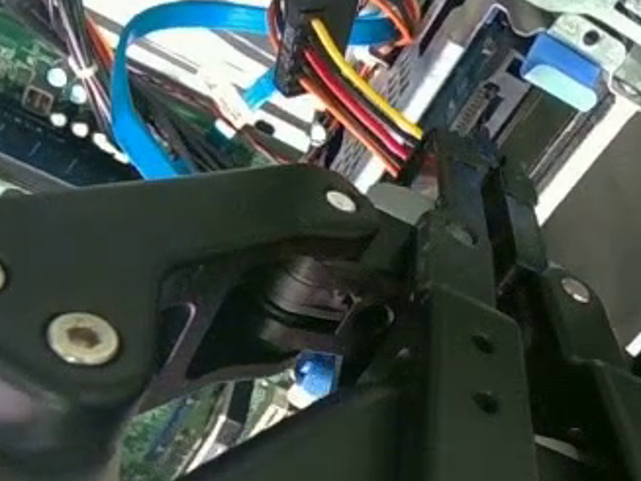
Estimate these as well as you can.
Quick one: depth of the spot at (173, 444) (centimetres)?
41.1 centimeters.
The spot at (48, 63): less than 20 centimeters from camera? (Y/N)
N.
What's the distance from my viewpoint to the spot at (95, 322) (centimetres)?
7.8 centimeters.
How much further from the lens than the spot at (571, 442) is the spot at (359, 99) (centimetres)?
6.3 centimeters.
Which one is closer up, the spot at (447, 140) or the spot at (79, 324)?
The spot at (79, 324).
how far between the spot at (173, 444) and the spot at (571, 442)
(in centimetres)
33.8 centimeters.
